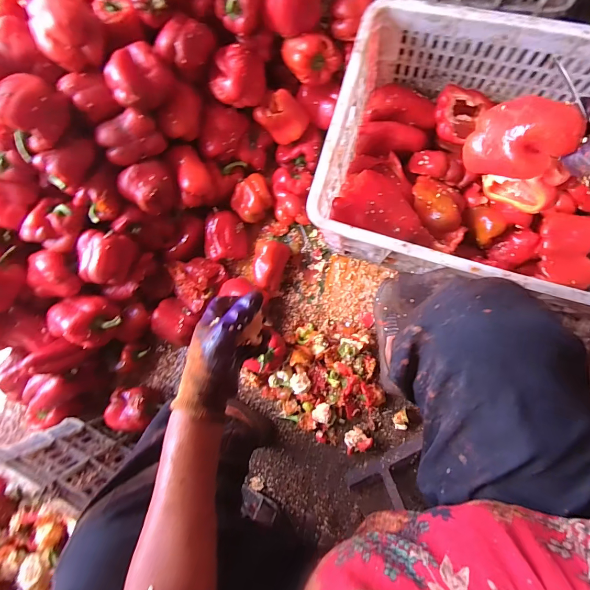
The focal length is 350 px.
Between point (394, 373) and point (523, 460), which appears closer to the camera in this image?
point (523, 460)

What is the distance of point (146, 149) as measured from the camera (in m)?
0.634

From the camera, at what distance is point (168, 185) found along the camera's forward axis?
670 millimetres

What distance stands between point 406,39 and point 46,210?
70.0cm

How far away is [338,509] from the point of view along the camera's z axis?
774mm

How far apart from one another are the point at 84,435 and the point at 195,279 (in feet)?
1.268

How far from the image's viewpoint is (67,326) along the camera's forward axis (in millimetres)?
670

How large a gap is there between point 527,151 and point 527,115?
1.34 inches

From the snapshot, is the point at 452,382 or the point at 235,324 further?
the point at 235,324

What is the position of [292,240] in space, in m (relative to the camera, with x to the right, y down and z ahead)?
(-0.004, -0.128, 0.795)

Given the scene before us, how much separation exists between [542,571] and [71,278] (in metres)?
0.773

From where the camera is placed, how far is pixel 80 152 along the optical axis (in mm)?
607

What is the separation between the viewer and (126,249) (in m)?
0.684

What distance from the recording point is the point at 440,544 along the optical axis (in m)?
0.282

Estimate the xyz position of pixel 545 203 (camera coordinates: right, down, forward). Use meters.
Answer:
(0.295, -0.108, 0.398)

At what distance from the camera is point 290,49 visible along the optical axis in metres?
0.625

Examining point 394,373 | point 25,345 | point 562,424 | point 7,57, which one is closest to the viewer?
point 562,424

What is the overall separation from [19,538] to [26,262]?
0.468 m

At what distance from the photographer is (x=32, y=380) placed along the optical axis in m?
0.699

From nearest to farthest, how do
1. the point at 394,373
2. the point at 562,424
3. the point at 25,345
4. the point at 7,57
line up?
the point at 562,424
the point at 394,373
the point at 7,57
the point at 25,345

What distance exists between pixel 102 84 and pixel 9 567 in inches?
31.20

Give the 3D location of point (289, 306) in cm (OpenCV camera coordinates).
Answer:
(-1.2, 2.4, 79.7)

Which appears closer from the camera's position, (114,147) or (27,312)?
(114,147)
